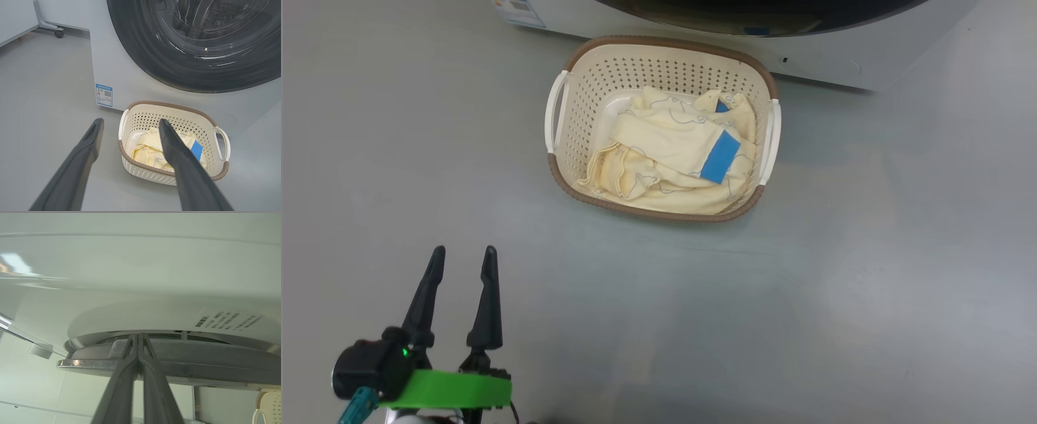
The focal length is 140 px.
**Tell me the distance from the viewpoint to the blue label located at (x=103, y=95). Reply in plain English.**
I'd estimate 53.9cm.

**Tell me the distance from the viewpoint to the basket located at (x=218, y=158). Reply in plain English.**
I'd estimate 39.5cm.

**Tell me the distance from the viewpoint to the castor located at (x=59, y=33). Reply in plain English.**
I'd estimate 98.8cm.

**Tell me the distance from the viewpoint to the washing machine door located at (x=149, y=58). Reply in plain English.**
I'd estimate 37.1cm.

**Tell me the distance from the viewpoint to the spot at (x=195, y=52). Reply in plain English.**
I'd estimate 37.8cm.

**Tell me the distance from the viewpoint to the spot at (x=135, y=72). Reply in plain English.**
I'd estimate 44.0cm.

